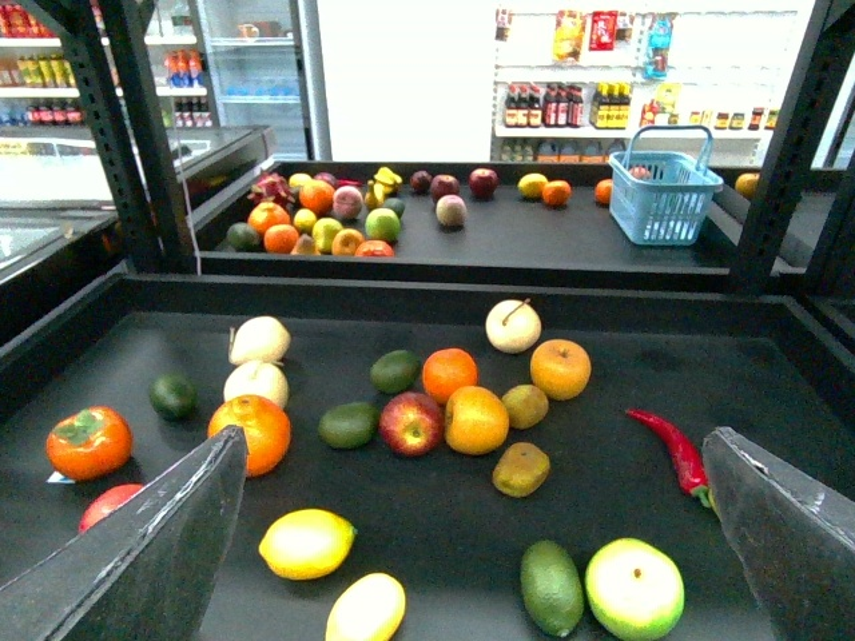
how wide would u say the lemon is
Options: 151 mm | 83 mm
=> 83 mm
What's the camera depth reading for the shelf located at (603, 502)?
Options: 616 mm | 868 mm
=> 616 mm
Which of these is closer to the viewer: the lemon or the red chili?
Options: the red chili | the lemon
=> the lemon
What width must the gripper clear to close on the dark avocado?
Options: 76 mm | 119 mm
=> 76 mm
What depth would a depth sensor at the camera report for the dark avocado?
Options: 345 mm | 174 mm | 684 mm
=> 684 mm
